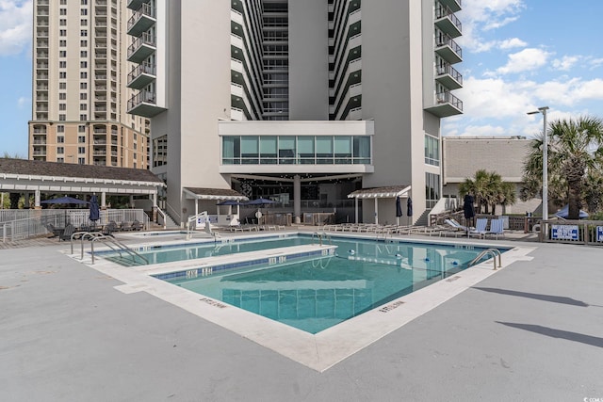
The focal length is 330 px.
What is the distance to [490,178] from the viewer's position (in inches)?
1070

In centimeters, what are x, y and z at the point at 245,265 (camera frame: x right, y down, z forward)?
(-191, 222, 1112)

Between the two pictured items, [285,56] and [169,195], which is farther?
[285,56]

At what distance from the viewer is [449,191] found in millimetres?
36969

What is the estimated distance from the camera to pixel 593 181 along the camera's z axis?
1856 cm

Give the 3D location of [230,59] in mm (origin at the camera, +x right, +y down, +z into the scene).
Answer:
(-6665, -13242, 30578)

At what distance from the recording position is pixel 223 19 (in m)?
30.2

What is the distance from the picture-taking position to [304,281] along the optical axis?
9570mm

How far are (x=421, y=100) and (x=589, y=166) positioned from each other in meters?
13.2

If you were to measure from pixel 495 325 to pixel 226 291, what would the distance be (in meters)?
5.93

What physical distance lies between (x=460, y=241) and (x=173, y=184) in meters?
21.8

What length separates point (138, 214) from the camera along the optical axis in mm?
24172

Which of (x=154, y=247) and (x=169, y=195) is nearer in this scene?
(x=154, y=247)

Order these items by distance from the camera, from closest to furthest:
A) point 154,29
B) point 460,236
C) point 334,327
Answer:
point 334,327, point 460,236, point 154,29

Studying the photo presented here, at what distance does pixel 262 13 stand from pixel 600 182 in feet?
153

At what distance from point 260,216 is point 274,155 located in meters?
5.51

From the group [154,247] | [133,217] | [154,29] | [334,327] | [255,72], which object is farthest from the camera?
[255,72]

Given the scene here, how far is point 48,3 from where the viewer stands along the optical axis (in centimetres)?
6719

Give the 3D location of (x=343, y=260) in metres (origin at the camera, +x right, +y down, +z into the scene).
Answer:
(1.67, 2.37, 13.03)

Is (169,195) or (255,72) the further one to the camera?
(255,72)

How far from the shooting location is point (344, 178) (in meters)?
31.7

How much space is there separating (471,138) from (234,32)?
2794 cm

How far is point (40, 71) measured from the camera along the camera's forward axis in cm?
6756
